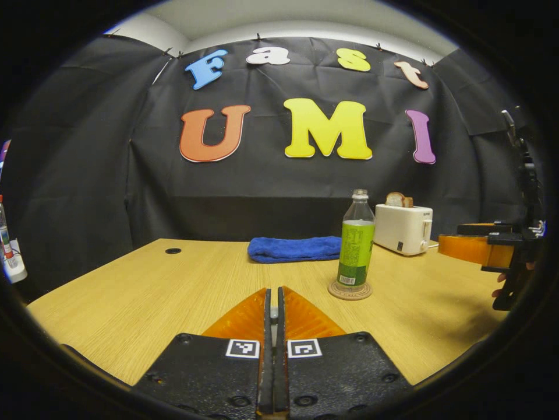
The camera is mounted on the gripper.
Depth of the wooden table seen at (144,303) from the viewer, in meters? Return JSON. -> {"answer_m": 0.217}
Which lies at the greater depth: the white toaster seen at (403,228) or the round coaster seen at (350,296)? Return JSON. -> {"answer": "white toaster"}
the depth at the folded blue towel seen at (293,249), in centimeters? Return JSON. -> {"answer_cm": 52.6}
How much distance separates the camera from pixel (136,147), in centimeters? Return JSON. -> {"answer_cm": 63.1}
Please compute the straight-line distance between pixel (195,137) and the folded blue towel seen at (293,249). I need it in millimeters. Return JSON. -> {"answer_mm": 627}
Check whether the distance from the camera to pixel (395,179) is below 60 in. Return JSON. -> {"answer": true}
